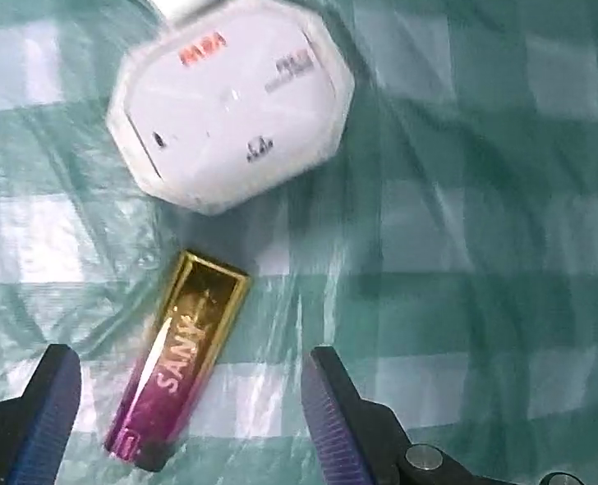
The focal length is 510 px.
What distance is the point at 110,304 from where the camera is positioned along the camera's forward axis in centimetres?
15.8

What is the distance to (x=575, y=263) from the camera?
174 mm

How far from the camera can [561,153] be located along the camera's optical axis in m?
0.167

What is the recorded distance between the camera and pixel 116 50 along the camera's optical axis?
14.5 centimetres

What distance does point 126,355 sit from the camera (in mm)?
162

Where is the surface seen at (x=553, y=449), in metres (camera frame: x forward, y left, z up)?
(0.189, -0.116, -0.088)

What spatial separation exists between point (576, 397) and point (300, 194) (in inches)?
5.77

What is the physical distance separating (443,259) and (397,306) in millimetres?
22

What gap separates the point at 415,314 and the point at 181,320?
0.259 feet

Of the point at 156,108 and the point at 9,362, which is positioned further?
the point at 9,362

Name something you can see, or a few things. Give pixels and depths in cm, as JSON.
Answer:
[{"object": "bench", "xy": [540, 194], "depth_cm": 16.8}, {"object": "white octagonal adapter", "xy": [232, 107], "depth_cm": 13.3}, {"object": "gold-to-pink lighter", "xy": [180, 362], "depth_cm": 15.4}]

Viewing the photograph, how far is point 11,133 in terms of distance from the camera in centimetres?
14.5

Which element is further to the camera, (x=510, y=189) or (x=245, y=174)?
(x=510, y=189)

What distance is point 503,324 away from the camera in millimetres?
176

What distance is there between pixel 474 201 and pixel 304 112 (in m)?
0.070

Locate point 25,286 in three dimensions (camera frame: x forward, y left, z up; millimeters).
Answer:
(154, 92, -16)

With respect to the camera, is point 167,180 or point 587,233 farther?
point 587,233

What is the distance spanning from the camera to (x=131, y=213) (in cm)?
15.4
